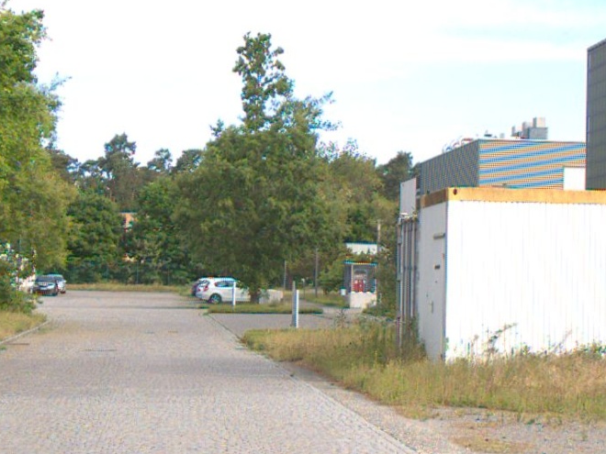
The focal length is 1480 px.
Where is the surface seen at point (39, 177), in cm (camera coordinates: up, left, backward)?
(157, 883, -4907)

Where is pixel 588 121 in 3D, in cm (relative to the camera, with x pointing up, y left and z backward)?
(397, -1130, -6010)

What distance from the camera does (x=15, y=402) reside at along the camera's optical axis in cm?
1887

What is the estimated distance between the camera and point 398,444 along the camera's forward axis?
14134 mm

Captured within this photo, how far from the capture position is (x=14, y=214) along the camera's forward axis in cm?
4768

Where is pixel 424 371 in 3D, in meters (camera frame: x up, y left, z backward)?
(-1.92, -1.67, -20.67)

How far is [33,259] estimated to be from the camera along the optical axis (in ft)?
160

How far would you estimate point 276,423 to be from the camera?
16.0 metres

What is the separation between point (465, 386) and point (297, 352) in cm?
933

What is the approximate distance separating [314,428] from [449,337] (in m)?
6.70

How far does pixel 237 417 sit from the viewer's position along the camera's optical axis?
1671cm

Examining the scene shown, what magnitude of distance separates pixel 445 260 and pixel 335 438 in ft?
26.5

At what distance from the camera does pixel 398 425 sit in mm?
16118

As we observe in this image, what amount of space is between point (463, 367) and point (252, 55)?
58.9 metres

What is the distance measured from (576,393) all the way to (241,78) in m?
60.7

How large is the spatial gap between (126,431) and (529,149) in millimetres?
67022

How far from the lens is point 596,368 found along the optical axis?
19474mm

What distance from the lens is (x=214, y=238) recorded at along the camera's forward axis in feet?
247
